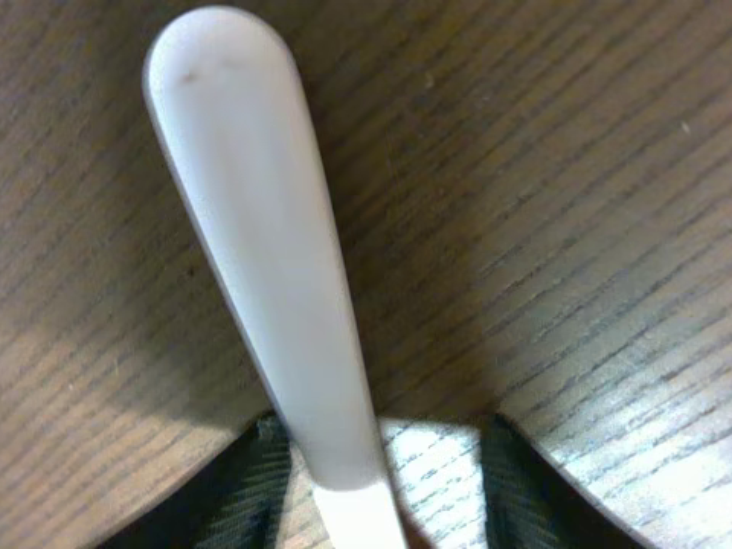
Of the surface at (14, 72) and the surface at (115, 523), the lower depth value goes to the surface at (14, 72).
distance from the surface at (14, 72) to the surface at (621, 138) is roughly 4 inches
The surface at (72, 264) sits 4 inches from the camera.
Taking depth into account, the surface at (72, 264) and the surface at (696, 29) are 4 inches apart.
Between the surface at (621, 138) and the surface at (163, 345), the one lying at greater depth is the surface at (163, 345).
